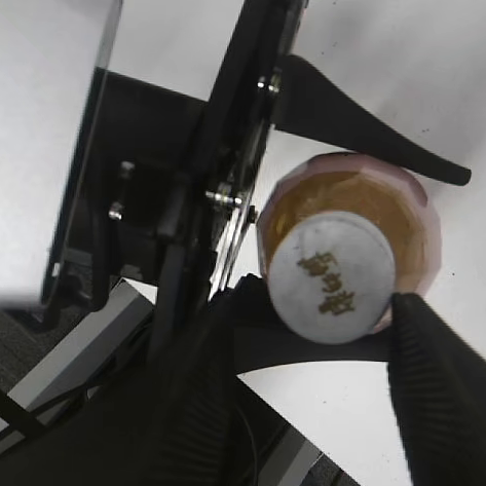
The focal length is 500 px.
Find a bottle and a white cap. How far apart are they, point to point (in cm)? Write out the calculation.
Bottle: pixel (349, 223), depth ≈ 10.7 cm
White cap: pixel (331, 269), depth ≈ 10.7 cm
Gap across the image ≈ 1.1 cm
Depth gap = 10.7 − 10.7 = 0.0 cm
Distance = √(gap across the image² + depth gap²) = √(1.1² + 0.0²) = 1.1 cm
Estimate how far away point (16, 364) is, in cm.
136.4
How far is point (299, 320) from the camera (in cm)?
10.9
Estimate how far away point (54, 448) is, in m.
0.064
